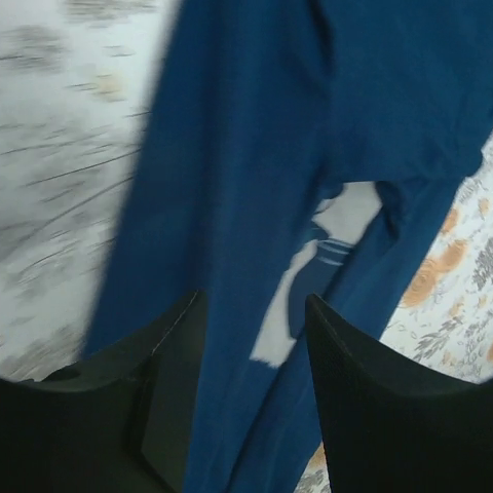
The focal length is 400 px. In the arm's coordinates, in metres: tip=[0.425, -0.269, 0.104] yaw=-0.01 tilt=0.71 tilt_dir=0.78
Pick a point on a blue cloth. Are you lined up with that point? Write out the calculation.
Blue cloth: pixel (292, 100)
Spot straight below the gripper: (177, 236)
Error right in the image ≈ 0.067 m
Error up in the image ≈ 0.066 m
Image right, in the arm's axes = (cos(yaw), sin(yaw)) = (cos(-0.01), sin(-0.01)) = (1.000, -0.010)
Image up, in the arm's axes = (-sin(yaw), cos(yaw)) = (0.010, 1.000)
Move = error right * image right + error up * image up = 0.067 * (1.000, -0.010) + 0.066 * (0.010, 1.000) = (0.068, 0.065) m
New position = tip + move = (0.425, -0.269) + (0.068, 0.065) = (0.493, -0.204) m
Length of the move = sqrt(0.068^2 + 0.065^2) = 0.094 m
Lined up (within 0.02 m)? 0.094 >= 0.02, so no
